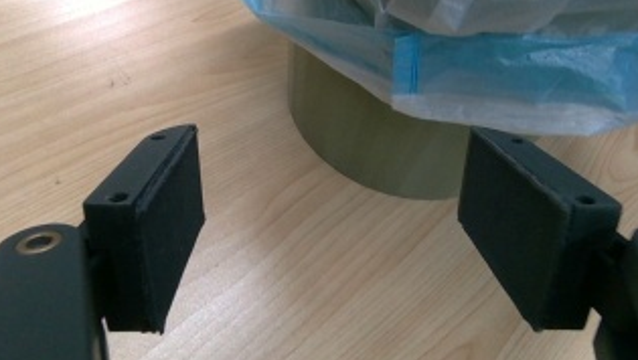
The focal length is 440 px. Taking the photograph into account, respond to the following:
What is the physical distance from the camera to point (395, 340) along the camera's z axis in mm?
224

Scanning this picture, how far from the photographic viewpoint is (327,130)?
0.258 meters

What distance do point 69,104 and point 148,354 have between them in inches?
6.58

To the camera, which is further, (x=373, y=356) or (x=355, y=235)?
(x=355, y=235)

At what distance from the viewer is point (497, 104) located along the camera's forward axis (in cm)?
18.1

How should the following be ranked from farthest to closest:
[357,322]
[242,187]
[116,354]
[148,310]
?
[242,187] > [357,322] > [116,354] > [148,310]

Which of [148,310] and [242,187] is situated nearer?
[148,310]

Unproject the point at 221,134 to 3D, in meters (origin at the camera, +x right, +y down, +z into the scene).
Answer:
(-0.062, -0.029, 0.277)

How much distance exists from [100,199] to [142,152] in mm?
21

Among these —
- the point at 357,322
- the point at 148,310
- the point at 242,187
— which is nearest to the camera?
the point at 148,310

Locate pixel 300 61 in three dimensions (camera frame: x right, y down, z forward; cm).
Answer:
(-1.1, -6.8, 24.9)

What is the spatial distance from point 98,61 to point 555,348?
0.330 metres

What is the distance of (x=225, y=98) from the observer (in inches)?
11.57

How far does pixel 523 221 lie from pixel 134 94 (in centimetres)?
26.3

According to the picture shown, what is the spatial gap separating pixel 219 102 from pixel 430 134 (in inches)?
5.74

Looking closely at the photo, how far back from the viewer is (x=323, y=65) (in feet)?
0.744

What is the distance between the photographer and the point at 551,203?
0.257ft

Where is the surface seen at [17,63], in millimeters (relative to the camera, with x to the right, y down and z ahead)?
(-201, -78, 284)

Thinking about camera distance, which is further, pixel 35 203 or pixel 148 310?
pixel 35 203

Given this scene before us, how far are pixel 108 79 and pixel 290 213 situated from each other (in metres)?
0.155

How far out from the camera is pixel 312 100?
253 mm

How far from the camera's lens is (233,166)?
26.5 centimetres

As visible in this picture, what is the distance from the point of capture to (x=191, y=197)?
0.328 ft
